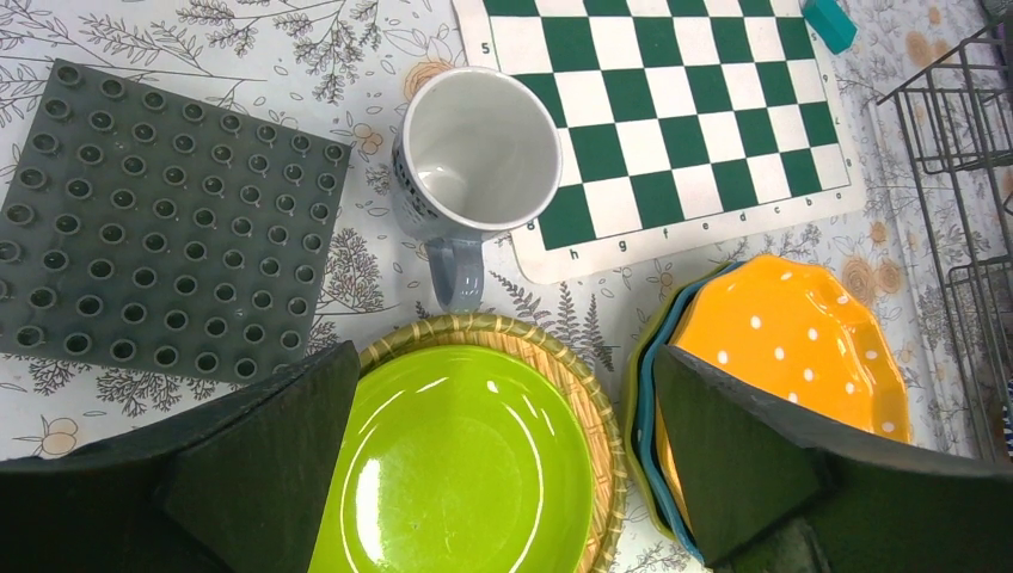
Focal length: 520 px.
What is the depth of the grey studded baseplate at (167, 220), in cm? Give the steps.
Actual size ≈ 12.5 cm
Opposite edges: (132, 368), (196, 101)
Apparent size = √((196 − 132)² + (368 − 101)²) = 275 px
Depth = focal length × actual size ÷ apparent size = 520 × 12.5 ÷ 275 = 23.6 cm
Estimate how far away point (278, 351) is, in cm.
24.0
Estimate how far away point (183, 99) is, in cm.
23.8
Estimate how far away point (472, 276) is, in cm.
22.3
